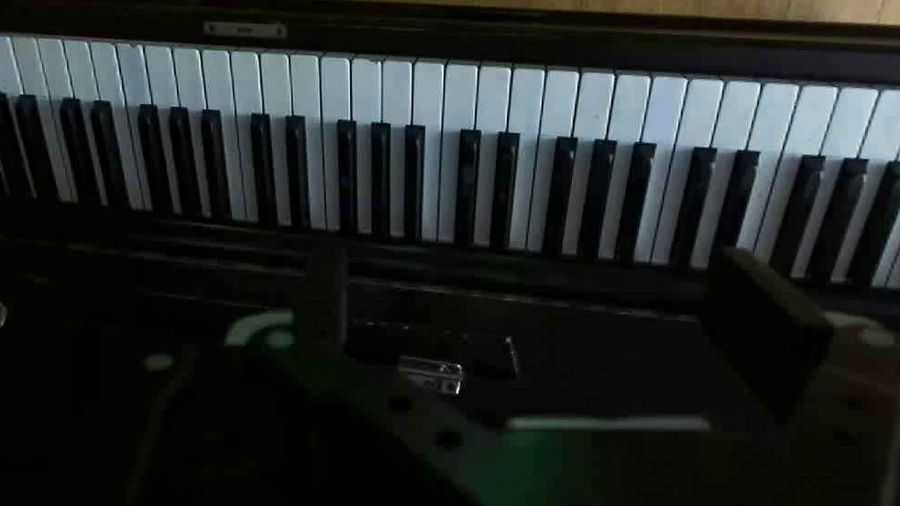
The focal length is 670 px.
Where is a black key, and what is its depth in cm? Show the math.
Location: (851, 178)
Opposite edges: (815, 281), (858, 159)
Size in the image = √((858 − 815)² + (281 − 159)²) = 129 px
True size ≈ 9.5 cm
Depth = focal length × true size / size in the image = 670 × 9.5 / 129 = 49.3 cm
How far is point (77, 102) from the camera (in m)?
0.543
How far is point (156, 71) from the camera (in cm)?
52.1
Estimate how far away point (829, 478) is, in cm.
7.7
